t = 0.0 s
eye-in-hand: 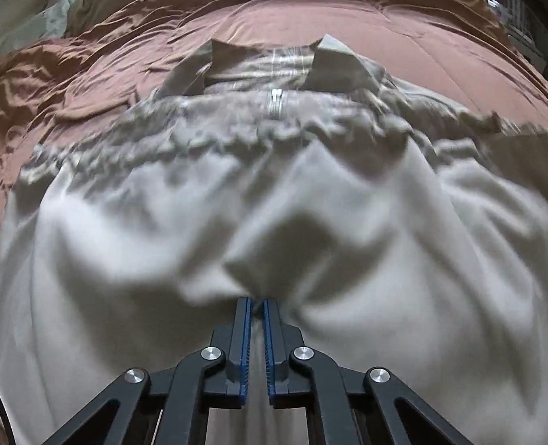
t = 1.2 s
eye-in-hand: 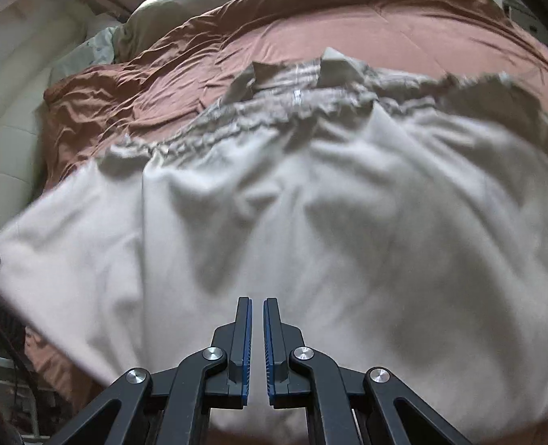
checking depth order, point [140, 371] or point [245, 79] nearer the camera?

Point [140, 371]

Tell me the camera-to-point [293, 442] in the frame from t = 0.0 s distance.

3.3 inches

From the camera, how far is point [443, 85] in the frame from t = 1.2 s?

6.7 inches

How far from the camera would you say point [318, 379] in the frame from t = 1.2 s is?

2.5 inches

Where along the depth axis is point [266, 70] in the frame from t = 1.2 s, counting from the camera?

10.8 inches

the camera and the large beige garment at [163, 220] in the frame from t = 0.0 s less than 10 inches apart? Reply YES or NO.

YES

